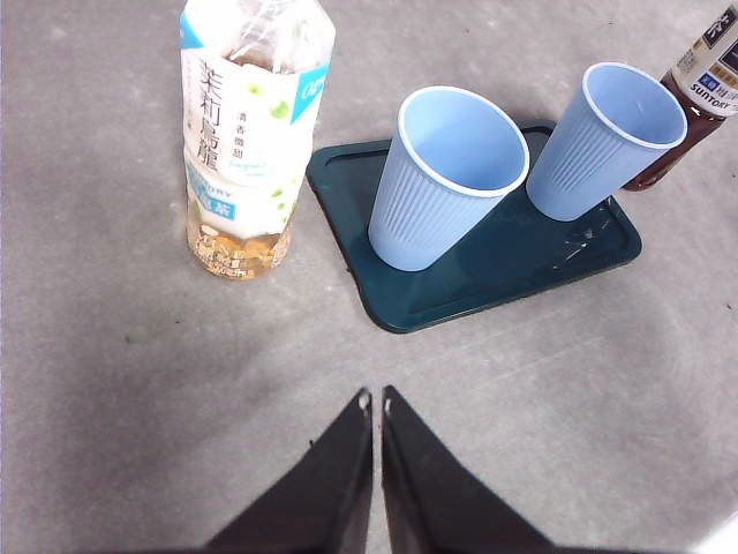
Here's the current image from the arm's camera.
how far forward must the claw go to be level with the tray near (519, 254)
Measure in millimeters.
297 millimeters
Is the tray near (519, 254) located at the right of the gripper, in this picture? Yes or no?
yes
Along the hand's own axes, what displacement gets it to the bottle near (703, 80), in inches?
9.8 inches right, then 2.8 inches up, then 12.8 inches forward
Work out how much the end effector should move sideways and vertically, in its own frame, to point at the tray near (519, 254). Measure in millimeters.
113 millimeters right, then 59 millimeters down
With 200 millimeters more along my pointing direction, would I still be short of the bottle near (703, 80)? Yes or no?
yes
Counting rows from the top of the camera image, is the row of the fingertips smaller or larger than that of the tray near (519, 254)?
larger
